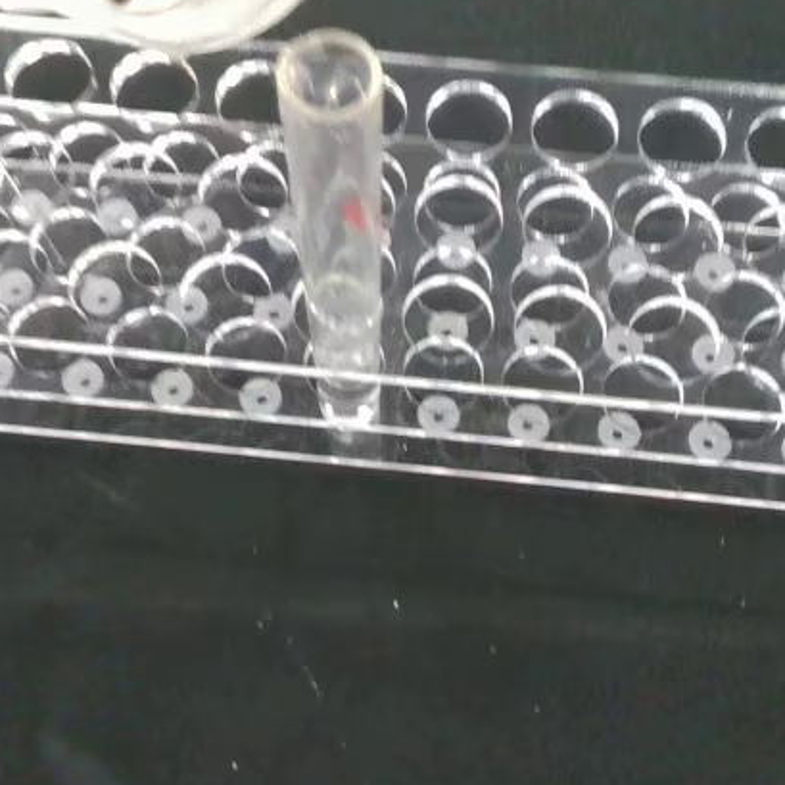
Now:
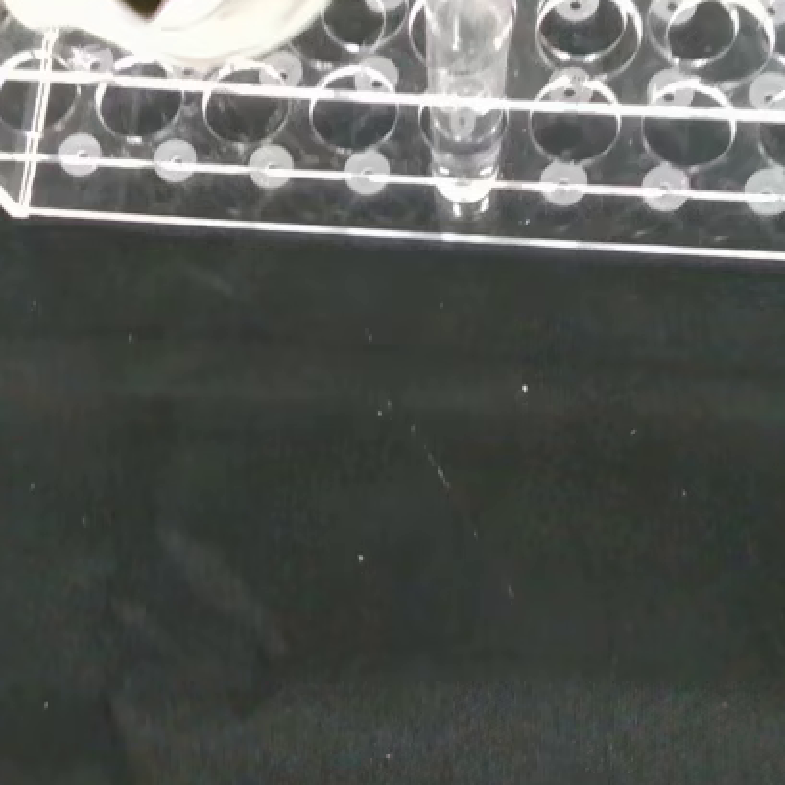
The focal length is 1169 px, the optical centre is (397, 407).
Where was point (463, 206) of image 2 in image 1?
[347, 432]
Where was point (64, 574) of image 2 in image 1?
out of view
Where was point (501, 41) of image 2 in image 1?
[374, 319]
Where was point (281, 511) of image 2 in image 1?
[162, 718]
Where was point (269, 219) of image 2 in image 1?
[170, 436]
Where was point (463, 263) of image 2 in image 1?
[344, 484]
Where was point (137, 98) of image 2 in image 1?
[50, 321]
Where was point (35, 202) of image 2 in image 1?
out of view
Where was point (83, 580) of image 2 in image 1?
out of view
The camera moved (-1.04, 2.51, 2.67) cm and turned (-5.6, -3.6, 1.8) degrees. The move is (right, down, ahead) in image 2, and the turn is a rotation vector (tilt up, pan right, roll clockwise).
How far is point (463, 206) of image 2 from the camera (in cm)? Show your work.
Same point in image 1: (347, 432)
Lens distortion: small
Corrected for the turn = (347, 432) rotated by (5.6, 3.6, -1.8) degrees = (420, 318)
Disparity in y = 318 - 206 = 112 px
Pixels from centre = 318 - 407 = -89 px
Depth = (focal length * move down - pixels from centre * move ahead) / disparity = (1169 * 2.51 - (-89) * 2.67) / 112 = (2934.19 - (-237.63)) / 112 = 3171.82 / 112 = 28.3 cm
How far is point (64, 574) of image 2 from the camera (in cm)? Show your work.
Same point in image 1: out of view, so can't triangulate
Estimated depth ~ 27.2 cm
